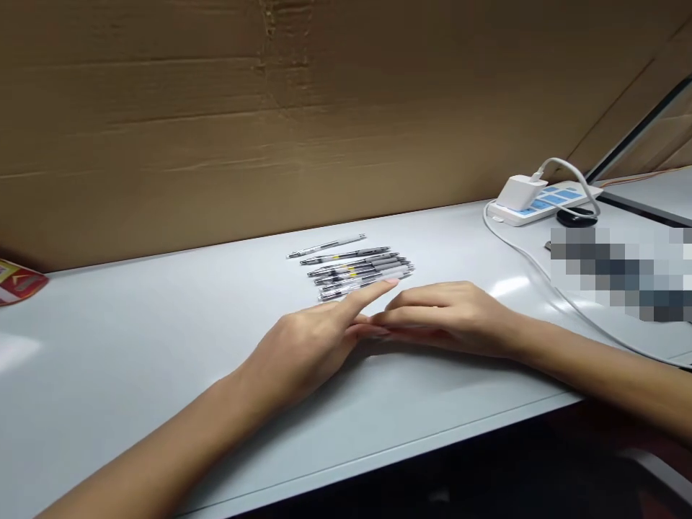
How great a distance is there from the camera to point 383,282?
0.186 metres

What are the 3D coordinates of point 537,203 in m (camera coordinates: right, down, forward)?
(0.336, -0.131, 0.399)

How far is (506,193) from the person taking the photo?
1.284ft

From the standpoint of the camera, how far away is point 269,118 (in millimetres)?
288

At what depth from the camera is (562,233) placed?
1.197 feet

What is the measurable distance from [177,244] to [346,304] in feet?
1.196

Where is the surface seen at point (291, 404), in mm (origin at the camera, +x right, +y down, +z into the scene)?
(-40, 144, 169)

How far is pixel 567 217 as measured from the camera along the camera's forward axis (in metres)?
0.384

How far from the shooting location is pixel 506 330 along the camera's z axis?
0.581ft

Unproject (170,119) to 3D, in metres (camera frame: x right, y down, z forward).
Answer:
(-0.203, -0.217, 0.264)

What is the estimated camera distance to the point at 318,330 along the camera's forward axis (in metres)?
0.162

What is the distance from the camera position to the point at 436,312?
17.6 cm

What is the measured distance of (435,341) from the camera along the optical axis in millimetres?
199
